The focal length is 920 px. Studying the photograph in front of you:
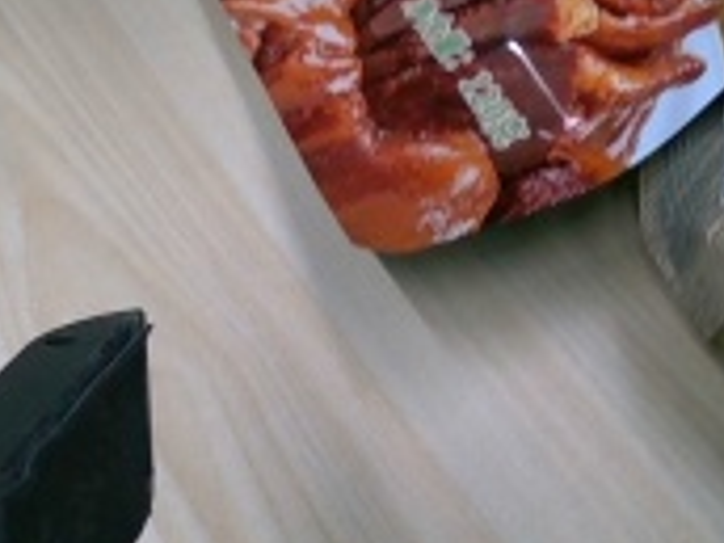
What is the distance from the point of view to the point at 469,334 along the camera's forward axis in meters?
0.17

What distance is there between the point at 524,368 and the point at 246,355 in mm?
51

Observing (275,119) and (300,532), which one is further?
(275,119)

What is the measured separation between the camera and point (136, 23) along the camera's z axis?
22.5cm

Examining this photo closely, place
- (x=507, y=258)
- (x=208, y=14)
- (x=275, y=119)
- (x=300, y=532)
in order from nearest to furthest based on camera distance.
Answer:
1. (x=300, y=532)
2. (x=507, y=258)
3. (x=275, y=119)
4. (x=208, y=14)

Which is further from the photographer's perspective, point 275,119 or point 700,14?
point 275,119

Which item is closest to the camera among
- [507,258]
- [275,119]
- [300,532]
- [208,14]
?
[300,532]

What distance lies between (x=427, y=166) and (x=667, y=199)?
4.3cm

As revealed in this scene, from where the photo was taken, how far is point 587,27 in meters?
0.18

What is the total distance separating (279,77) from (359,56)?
0.02 metres

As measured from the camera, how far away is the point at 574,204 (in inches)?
7.18

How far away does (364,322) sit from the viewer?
17.3 centimetres

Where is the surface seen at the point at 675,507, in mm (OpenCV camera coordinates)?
(51, 39, 148)

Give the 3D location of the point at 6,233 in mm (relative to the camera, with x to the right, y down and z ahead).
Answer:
(-74, -8, 193)

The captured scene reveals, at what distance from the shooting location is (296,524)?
0.15 metres

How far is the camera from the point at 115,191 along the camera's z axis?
196mm

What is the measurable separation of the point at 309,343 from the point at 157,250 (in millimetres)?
39

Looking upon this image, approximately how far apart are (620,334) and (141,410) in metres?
0.10

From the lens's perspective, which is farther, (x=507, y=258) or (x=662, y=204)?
(x=507, y=258)

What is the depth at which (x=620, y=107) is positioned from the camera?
0.550 ft

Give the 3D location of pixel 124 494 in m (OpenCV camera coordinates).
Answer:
(-0.023, 0.022, 0.089)

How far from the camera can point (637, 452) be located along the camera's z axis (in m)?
0.15

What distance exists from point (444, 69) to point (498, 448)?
7.4 cm
